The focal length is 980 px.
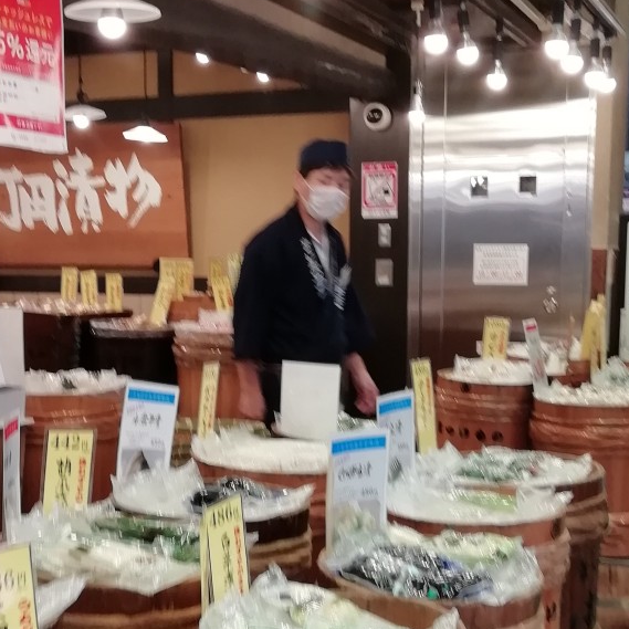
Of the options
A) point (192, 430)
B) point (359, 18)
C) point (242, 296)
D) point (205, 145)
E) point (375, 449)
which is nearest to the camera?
point (375, 449)

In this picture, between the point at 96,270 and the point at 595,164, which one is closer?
the point at 595,164

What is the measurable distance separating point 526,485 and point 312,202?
5.80 feet

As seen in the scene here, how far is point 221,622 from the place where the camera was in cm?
165

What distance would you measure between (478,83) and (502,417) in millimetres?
4441

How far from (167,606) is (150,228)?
884cm

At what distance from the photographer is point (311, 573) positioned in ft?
7.67

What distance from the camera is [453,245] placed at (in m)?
8.16

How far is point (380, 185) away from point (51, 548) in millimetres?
6702

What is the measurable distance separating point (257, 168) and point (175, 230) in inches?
42.2

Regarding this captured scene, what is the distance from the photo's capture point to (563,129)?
772 centimetres

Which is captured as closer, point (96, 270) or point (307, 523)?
point (307, 523)

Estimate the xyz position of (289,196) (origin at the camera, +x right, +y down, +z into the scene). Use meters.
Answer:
(-0.25, -1.15, 9.77)

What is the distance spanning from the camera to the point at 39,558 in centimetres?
189

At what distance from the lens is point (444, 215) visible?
819 centimetres

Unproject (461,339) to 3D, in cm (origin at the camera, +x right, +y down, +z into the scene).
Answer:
(123, 22, 816)

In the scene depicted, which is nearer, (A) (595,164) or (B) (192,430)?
(B) (192,430)

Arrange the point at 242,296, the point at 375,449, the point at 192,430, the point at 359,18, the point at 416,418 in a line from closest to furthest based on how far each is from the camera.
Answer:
the point at 375,449, the point at 416,418, the point at 242,296, the point at 192,430, the point at 359,18

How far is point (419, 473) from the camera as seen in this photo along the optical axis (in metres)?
2.94

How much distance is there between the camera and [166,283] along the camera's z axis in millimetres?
7725

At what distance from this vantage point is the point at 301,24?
7.34 meters

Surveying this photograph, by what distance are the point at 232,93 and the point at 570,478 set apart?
25.0 ft

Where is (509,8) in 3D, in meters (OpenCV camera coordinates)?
(1.25, -1.96, 6.47)
